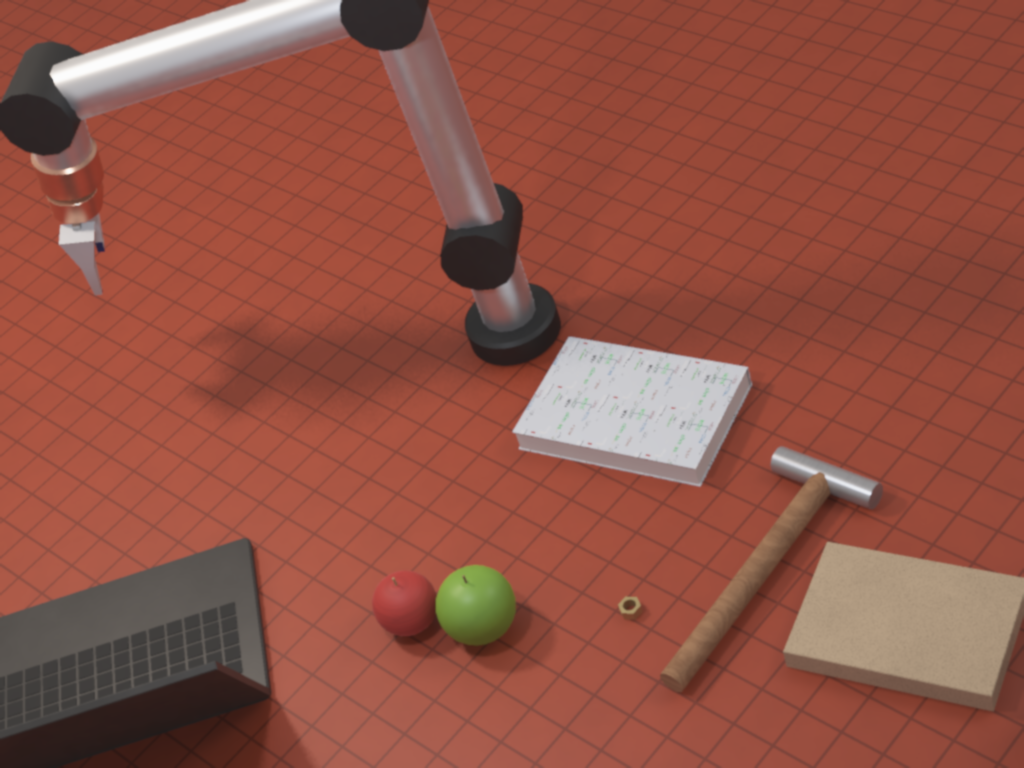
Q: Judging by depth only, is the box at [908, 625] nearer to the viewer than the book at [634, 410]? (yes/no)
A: yes
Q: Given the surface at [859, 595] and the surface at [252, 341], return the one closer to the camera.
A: The closer one is the surface at [859, 595].
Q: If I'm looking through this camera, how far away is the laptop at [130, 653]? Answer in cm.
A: It's roughly 188 centimeters from the lens.
